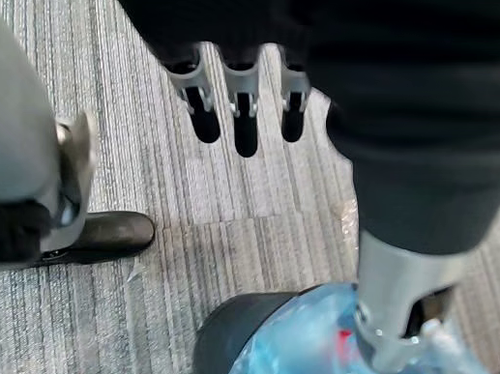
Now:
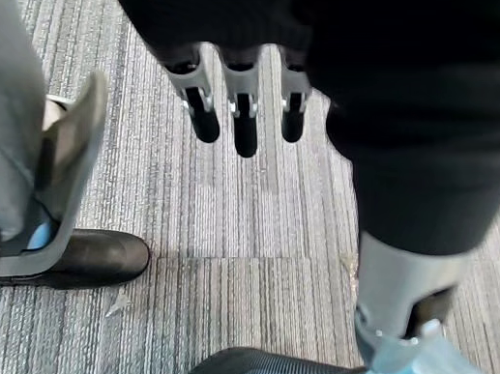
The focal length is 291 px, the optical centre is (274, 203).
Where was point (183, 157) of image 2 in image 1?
[169, 136]
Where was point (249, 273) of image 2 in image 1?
[246, 231]
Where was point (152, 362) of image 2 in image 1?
[173, 313]
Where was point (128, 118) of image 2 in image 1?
[112, 108]
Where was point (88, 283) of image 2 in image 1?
[107, 256]
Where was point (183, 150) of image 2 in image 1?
[168, 130]
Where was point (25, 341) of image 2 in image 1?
[66, 308]
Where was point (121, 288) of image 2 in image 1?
[136, 257]
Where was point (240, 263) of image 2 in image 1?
[237, 224]
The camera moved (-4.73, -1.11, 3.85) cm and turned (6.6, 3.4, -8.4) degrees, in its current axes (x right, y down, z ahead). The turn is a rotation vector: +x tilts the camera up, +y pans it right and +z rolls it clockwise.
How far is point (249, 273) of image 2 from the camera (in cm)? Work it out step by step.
Match in image 1: (246, 231)
Lens distortion: small
Without the rotation = (246, 231) rotated by (-6.6, -3.4, 8.4) degrees = (221, 260)
Parallax in x = 221 - 249 = -28 px
Pixels from centre = 221 - 274 = -53 px
Depth = (focal length · move right - pixels from centre · move ahead) / parallax = (291 · (-4.73) - (-53) · 3.85) / (-28) = (-1376.43 - (-204.05)) / (-28) = -1172.38 / (-28) = 41.9 cm
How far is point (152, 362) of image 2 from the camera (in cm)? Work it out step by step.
Match in image 1: (173, 313)
Lens distortion: small
Without the rotation = (173, 313) rotated by (-6.6, -3.4, 8.4) degrees = (129, 338)
Parallax in y = 338 - 362 = -24 px
Pixels from centre = 338 - 203 = 135 px
Depth = (focal length · move down - pixels from centre · move ahead) / parallax = (291 · (-1.11) - 135 · 3.85) / (-24) = (-323.01 - 519.75) / (-24) = -842.76 / (-24) = 35.1 cm
